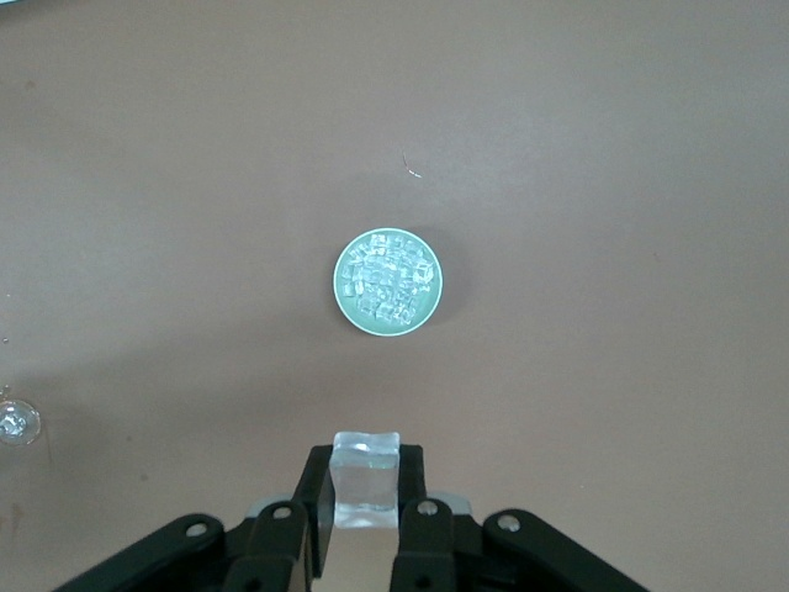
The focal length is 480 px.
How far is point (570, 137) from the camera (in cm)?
60.8
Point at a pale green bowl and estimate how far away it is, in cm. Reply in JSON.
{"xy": [371, 326], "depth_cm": 60.2}
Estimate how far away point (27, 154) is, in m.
0.62
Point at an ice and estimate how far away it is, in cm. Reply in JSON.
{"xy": [365, 459], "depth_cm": 14.7}
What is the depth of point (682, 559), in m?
0.69
